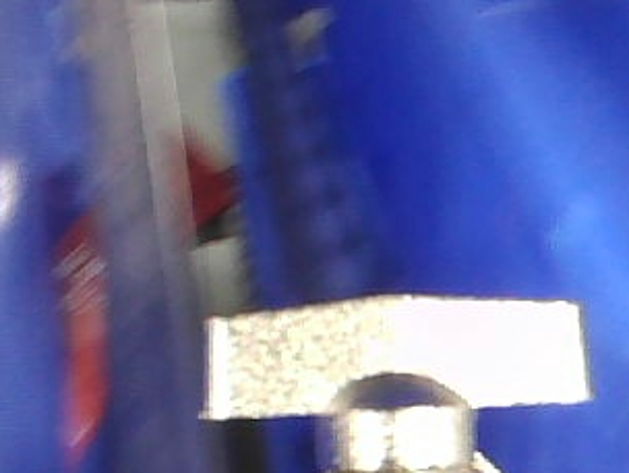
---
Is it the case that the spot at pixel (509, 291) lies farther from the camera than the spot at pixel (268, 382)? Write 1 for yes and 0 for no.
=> 1
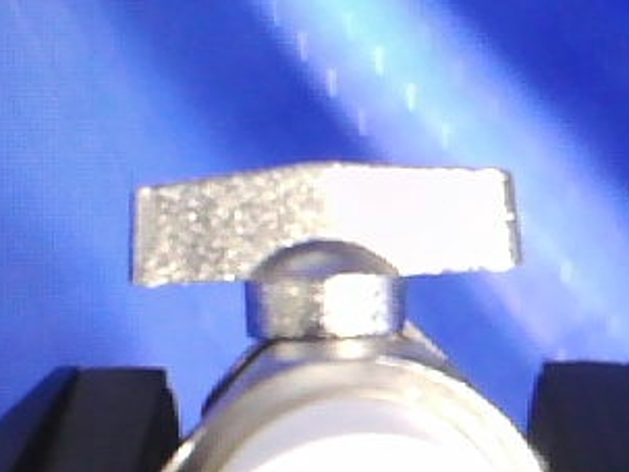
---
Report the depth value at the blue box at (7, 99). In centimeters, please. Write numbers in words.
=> Thirty-five centimetres.
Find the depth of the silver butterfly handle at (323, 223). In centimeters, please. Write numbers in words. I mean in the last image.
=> Ten centimetres.
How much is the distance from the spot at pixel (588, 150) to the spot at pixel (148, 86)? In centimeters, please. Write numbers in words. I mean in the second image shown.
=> Sixteen centimetres.
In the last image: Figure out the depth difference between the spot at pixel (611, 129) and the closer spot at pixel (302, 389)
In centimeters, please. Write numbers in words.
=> Twenty-six centimetres.
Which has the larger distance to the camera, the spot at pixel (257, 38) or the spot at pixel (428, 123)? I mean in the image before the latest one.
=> The spot at pixel (257, 38).
